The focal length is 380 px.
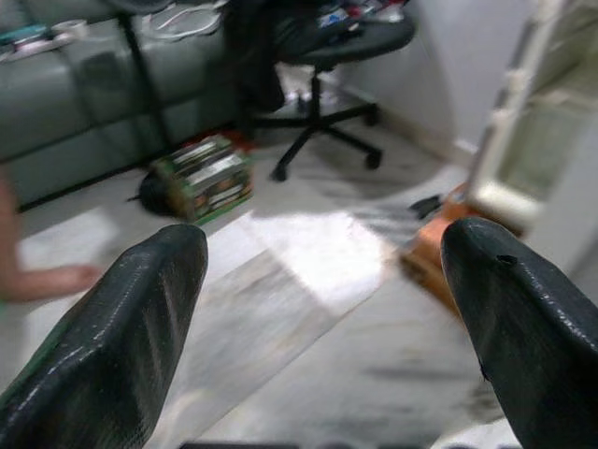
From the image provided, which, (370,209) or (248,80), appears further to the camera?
(370,209)

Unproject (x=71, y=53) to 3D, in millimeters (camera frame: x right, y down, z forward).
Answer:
(-612, -450, 998)

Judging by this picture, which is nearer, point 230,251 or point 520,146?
point 520,146

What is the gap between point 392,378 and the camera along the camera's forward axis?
792mm

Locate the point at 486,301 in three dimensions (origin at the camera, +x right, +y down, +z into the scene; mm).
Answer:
(39, 16, 78)

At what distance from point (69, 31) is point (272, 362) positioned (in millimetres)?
1074

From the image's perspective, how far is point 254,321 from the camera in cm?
88.5

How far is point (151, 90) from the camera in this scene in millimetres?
1012

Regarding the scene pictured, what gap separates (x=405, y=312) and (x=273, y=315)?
31.1cm

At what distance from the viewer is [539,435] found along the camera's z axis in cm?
6.6

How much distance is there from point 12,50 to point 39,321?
27.84 inches

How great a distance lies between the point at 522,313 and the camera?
0.067 metres

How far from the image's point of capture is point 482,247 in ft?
0.267

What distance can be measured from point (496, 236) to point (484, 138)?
78.3 cm

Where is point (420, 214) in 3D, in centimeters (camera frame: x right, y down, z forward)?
(35.2, -2.4, 111.7)

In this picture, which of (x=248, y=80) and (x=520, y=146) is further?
(x=248, y=80)

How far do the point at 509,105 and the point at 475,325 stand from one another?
774 millimetres

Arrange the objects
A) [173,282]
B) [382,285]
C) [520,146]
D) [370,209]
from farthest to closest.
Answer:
1. [370,209]
2. [382,285]
3. [520,146]
4. [173,282]

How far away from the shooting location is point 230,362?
81.9 centimetres

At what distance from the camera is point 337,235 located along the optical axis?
106.9 centimetres

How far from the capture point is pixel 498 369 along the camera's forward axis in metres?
0.075

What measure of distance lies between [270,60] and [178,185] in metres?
0.401

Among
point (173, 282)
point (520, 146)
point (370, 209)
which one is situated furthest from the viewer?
point (370, 209)
